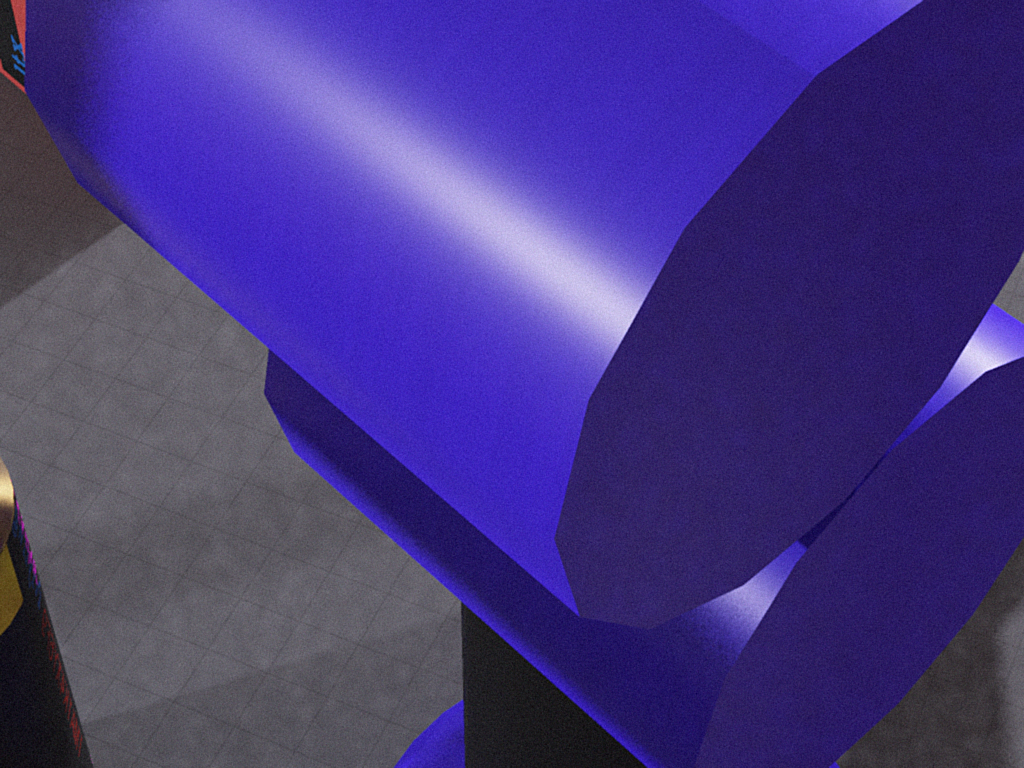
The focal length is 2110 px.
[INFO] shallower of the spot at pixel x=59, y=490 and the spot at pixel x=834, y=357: the spot at pixel x=834, y=357
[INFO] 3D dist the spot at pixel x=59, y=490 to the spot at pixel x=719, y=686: 319 mm
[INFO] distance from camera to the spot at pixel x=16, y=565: 403 mm
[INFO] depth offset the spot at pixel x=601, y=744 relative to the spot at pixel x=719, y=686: 69 mm
